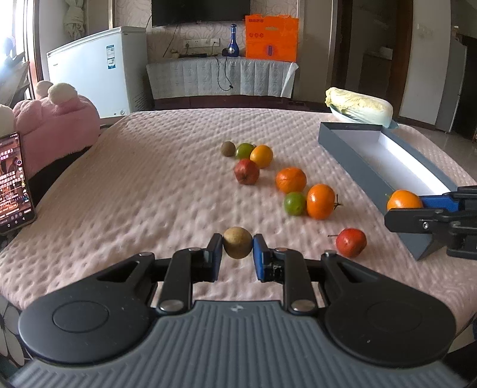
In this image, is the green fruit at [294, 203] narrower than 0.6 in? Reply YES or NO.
NO
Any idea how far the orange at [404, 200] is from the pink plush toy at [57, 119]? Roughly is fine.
20 in
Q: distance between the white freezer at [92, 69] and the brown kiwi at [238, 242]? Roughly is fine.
74 in
